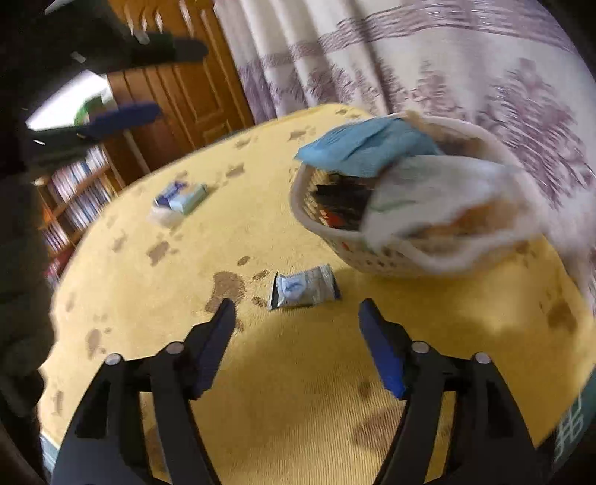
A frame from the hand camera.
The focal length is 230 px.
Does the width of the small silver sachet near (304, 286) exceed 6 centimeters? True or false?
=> false
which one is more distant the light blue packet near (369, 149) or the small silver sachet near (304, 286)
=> the small silver sachet
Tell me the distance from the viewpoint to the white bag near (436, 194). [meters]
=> 0.09 meters
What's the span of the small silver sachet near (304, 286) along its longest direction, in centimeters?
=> 5 centimeters
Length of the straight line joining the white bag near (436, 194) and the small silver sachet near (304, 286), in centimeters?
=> 10 centimeters
